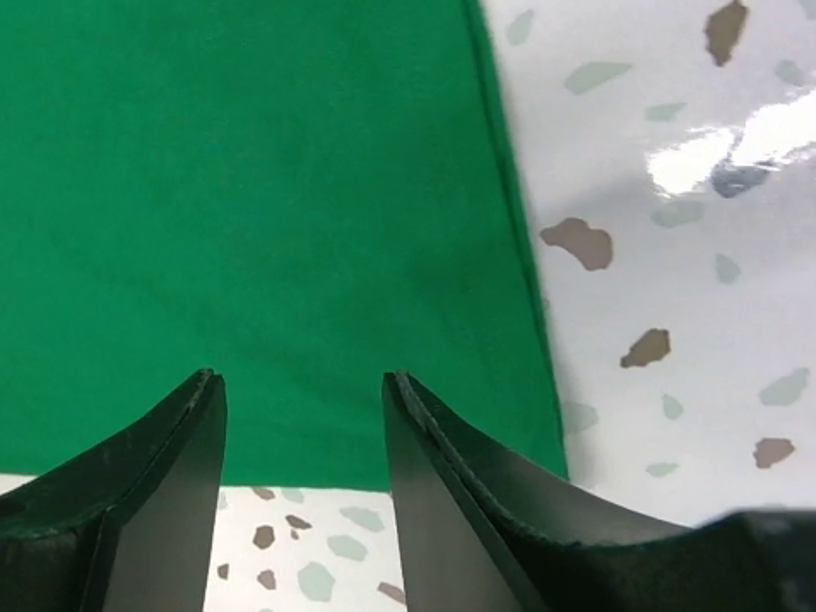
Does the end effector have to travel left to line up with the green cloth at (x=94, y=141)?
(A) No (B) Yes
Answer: (B) Yes
